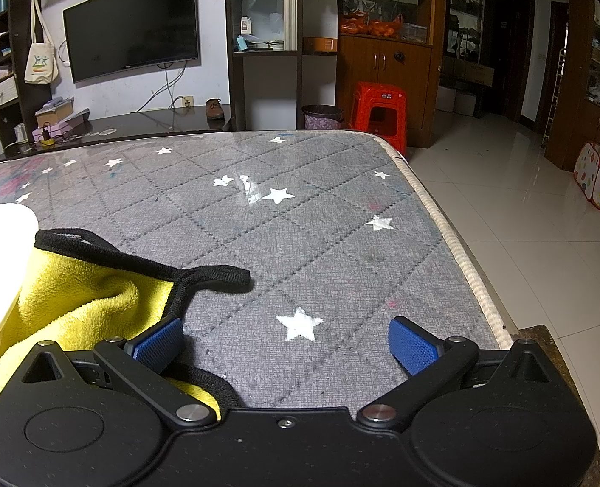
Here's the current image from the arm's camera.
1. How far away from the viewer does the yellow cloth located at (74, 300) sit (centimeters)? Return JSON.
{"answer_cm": 14.1}
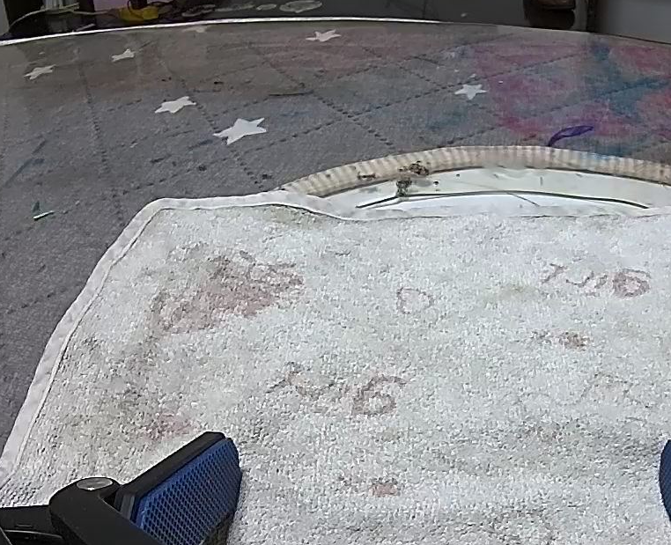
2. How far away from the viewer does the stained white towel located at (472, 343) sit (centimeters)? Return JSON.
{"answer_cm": 18.5}
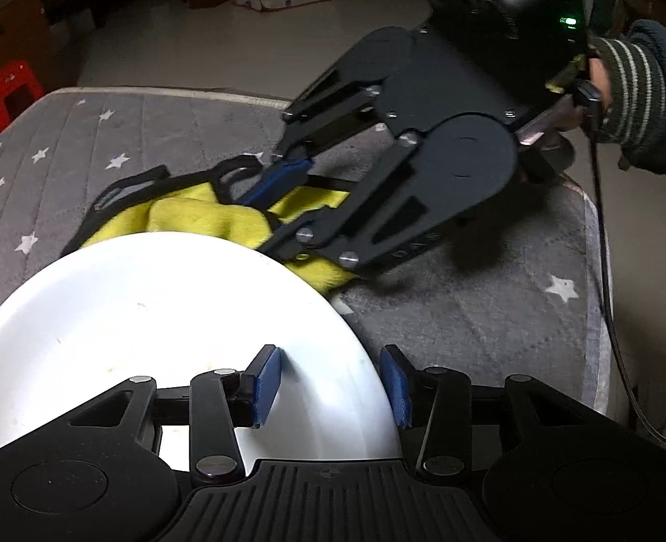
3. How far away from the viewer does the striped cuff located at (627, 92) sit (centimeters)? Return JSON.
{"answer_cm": 14.8}
